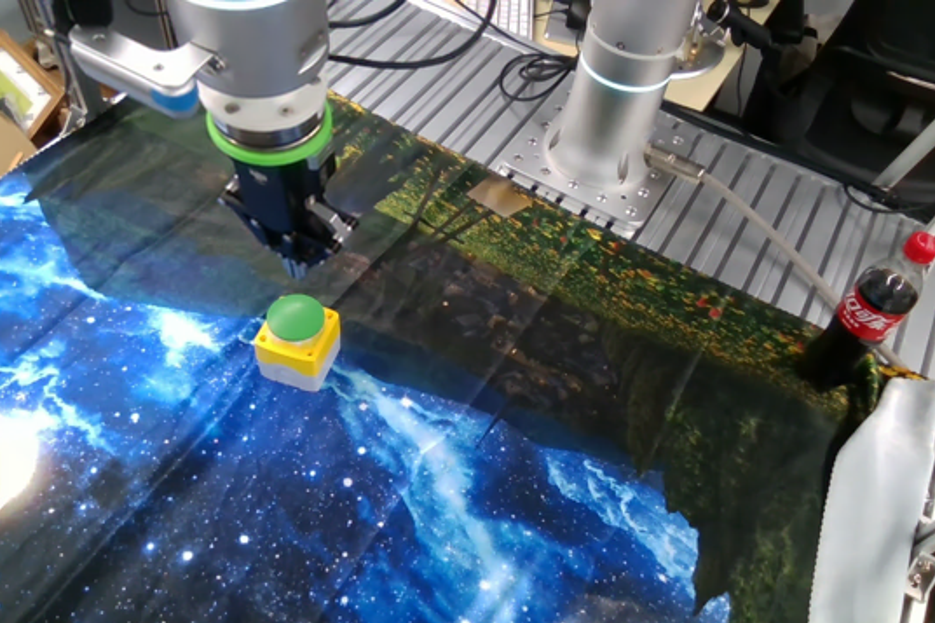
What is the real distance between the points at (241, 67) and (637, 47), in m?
0.611
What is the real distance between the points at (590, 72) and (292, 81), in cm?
60.5
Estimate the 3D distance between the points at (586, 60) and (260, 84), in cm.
62.3
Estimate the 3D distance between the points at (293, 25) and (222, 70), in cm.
5.5
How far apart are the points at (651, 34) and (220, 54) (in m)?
0.619
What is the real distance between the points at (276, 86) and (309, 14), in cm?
5.0
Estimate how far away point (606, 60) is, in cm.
99.6
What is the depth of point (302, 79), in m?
0.512
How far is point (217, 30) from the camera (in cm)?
46.3
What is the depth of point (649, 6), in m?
0.924
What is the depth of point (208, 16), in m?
0.459
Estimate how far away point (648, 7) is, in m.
0.925
